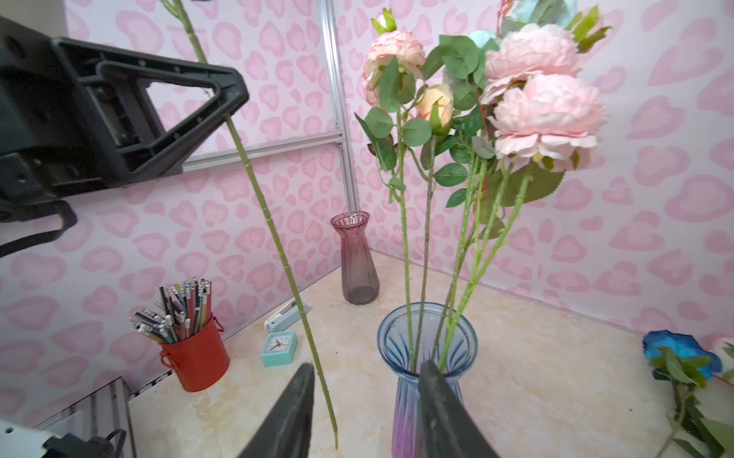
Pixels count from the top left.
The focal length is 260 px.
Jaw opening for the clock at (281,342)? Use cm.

To grasp the clock at (281,342), the gripper must open about 6.9 centimeters.

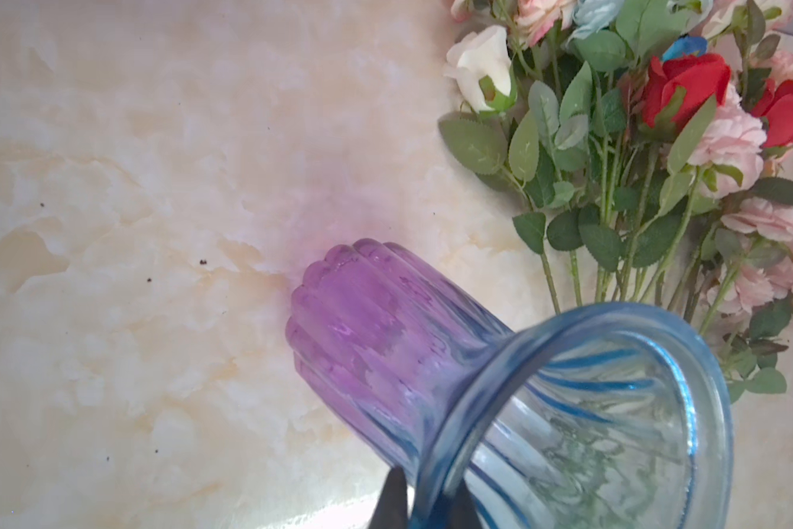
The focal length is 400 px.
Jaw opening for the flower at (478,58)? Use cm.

To grasp the flower at (478,58), the gripper must open about 4.9 centimeters.

